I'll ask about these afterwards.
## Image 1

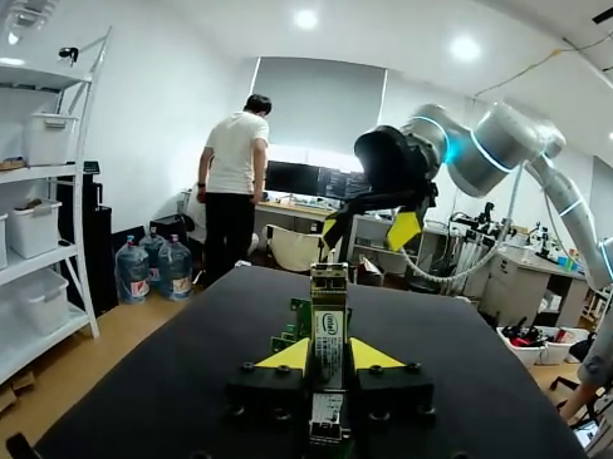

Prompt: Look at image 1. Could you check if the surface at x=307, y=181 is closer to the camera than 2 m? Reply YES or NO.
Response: NO

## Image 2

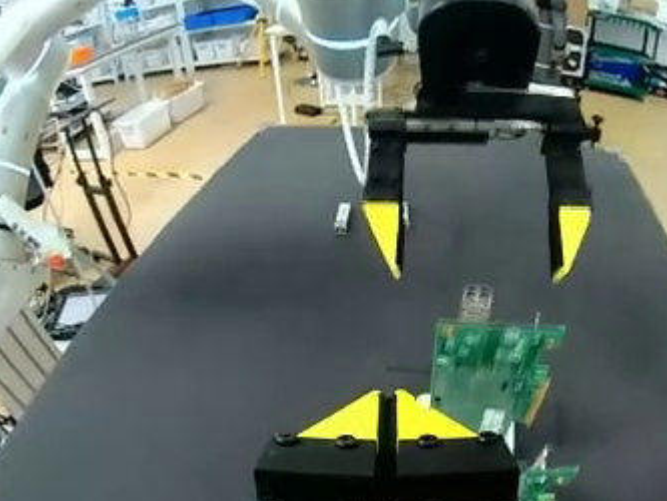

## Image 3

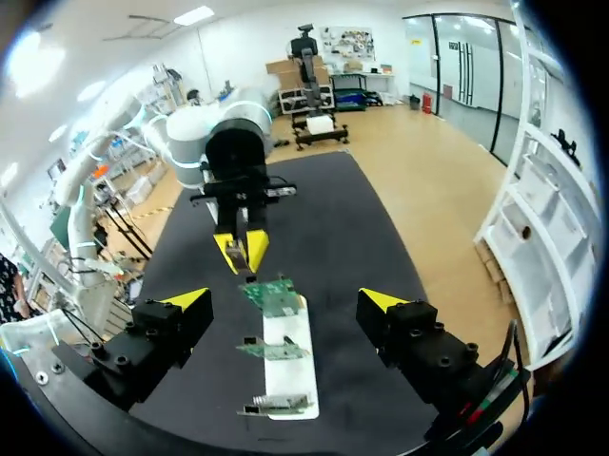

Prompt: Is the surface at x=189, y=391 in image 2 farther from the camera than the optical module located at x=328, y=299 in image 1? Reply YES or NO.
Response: YES

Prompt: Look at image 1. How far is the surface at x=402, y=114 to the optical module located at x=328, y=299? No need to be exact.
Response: ~3.2 m

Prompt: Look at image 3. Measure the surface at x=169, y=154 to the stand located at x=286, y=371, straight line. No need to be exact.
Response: ~0.5 m

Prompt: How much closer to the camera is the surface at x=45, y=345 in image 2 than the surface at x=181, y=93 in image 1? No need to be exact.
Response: 1.6 m

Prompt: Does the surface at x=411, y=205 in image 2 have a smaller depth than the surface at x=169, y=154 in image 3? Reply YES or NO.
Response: NO

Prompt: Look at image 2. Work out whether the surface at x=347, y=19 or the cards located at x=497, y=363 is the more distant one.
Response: the surface at x=347, y=19

